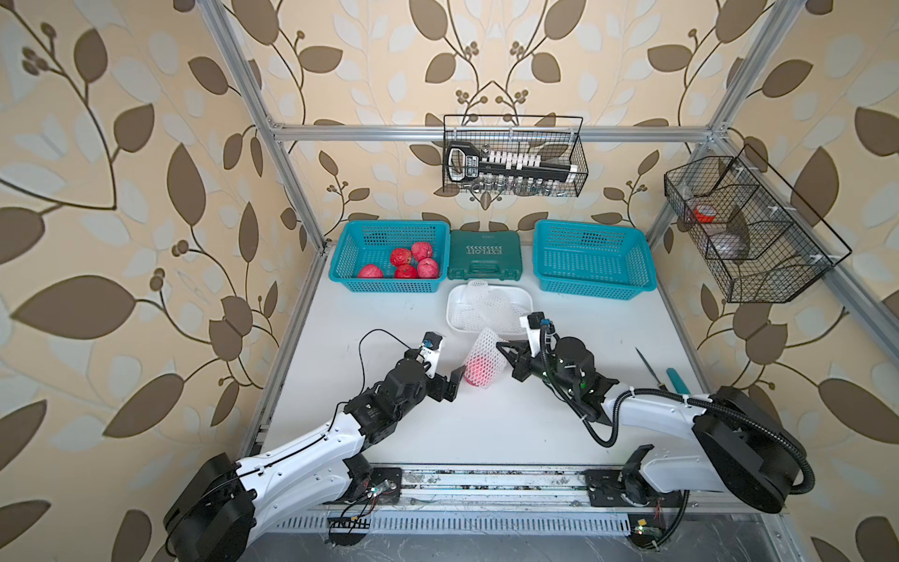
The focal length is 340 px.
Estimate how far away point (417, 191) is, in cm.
109.9
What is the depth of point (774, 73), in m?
0.776
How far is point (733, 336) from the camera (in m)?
0.883
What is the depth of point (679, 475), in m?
0.561
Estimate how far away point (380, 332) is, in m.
0.696
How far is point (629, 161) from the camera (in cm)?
102.5
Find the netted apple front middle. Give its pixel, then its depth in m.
(401, 256), 1.120 m
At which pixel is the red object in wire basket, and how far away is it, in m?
(704, 213), 0.822 m
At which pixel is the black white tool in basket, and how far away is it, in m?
(488, 170), 0.871 m
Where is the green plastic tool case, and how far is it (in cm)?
(473, 255), 114.0 cm
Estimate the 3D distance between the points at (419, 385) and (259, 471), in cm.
26.8
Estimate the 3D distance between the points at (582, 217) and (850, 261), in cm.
65.5
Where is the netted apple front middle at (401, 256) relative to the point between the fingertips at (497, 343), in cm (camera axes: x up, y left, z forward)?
22.6, 28.3, 29.9
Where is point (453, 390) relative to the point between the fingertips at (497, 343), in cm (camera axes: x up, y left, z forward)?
-8.2, 10.0, -8.8
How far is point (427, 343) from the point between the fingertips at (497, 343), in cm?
19.7
